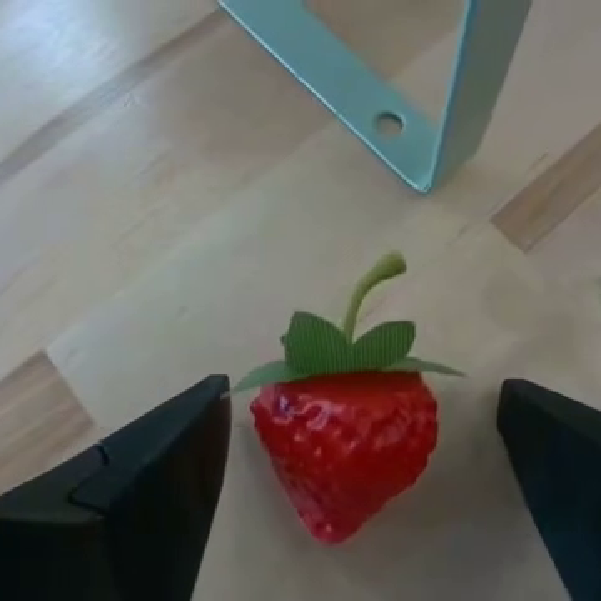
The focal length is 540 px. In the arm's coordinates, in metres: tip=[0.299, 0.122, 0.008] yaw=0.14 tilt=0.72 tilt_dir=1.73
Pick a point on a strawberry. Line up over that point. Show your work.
Strawberry: pixel (346, 438)
Spot straight below the gripper: (368, 399)
Offset right in the image: about -0.005 m
Offset up in the image: about -0.011 m
Image right, in the arm's axes = (cos(yaw), sin(yaw)) = (cos(0.14), sin(0.14)) = (0.990, 0.140)
Image up, in the arm's axes = (-sin(yaw), cos(yaw)) = (-0.140, 0.990)
Move = offset right * image right + offset up * image up = -0.005 * (0.990, 0.140) + (-0.011) * (-0.140, 0.990) = (-0.003, -0.012) m
Target = tip + move = (0.299, 0.122) + (-0.003, -0.012) = (0.296, 0.110) m
Distance to move = sqrt((-0.003)^2 + (-0.012)^2) = 0.012 m
Lined up before the move (within 0.02 m)? 0.012 < 0.02, so yes
